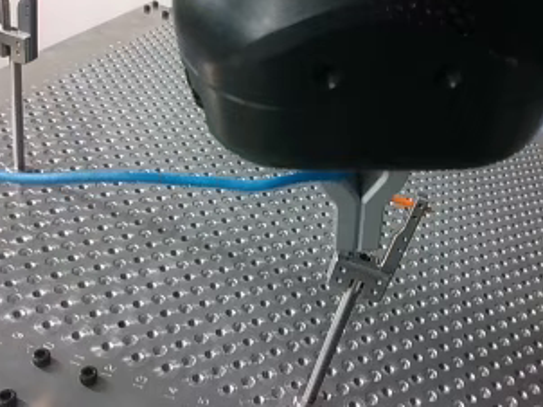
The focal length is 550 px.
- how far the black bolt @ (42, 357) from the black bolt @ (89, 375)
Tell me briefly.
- About 30 millimeters.
